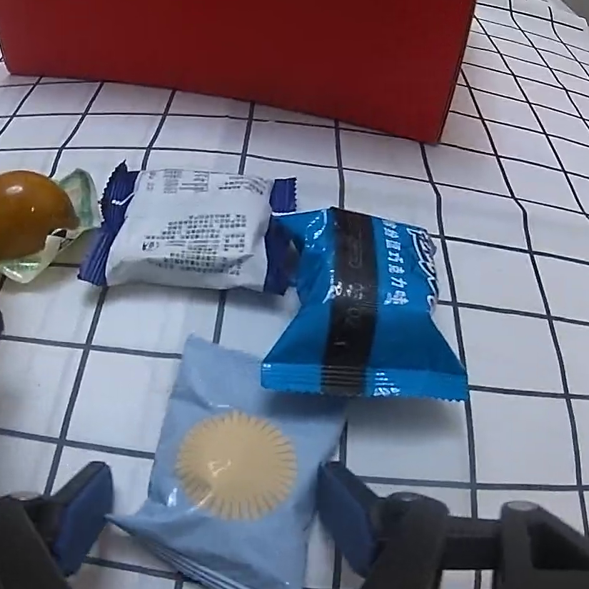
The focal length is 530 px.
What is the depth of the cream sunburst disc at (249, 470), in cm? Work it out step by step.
Physical span ≈ 3.3 cm
Edges: (178, 448), (293, 484)
Span in pixels = √((293 − 178)² + (484 − 448)²) = 121 px
Distance = focal length × physical span / span in pixels = 530 × 3.3 / 121 = 14.5 cm
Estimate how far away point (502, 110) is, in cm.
29.0
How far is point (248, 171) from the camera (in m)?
0.247
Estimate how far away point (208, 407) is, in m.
0.170
